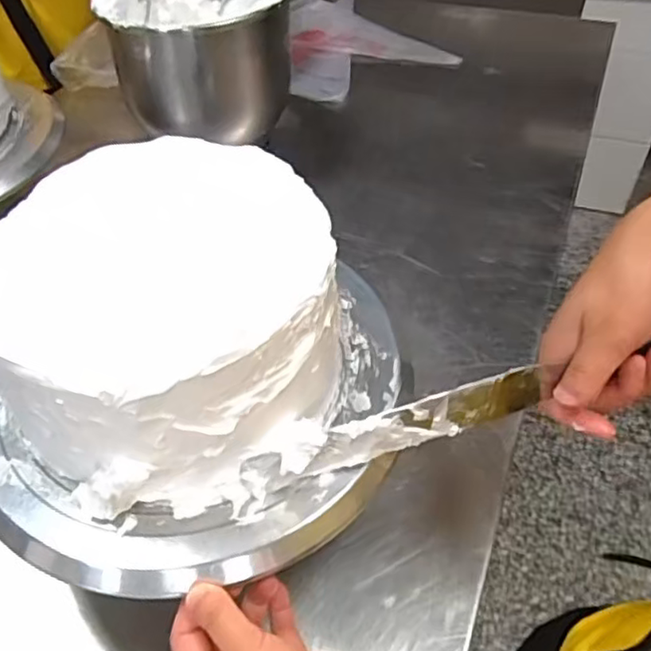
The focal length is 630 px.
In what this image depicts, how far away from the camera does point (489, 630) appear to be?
1.19 m

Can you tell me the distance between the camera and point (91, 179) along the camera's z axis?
394mm

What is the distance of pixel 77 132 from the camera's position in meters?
0.96

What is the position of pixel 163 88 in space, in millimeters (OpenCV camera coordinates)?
(-183, -266, 695)

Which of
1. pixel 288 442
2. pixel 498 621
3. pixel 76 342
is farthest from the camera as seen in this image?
pixel 498 621

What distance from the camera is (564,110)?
186.9 cm

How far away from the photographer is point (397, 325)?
63.4 cm

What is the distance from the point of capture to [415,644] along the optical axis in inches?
17.17

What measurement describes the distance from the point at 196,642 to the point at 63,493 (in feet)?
0.37

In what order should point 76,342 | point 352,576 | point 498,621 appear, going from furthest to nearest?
1. point 498,621
2. point 352,576
3. point 76,342

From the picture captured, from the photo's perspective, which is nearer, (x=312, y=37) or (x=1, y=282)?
(x=1, y=282)

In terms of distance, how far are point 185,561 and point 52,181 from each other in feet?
0.80

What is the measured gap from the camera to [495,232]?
2.386 ft

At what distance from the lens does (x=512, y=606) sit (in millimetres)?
1212

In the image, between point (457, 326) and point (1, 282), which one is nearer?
point (1, 282)

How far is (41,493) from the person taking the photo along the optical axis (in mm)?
358

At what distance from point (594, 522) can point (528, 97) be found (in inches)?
45.65

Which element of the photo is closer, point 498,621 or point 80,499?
point 80,499

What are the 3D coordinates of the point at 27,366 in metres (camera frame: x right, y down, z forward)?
(-0.141, 0.019, 0.291)

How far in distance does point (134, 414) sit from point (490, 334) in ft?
1.36

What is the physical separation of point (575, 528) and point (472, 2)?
1331mm

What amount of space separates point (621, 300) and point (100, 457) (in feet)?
0.94

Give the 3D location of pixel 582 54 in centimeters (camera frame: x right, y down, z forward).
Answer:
(68.2, -72.3, 172.7)
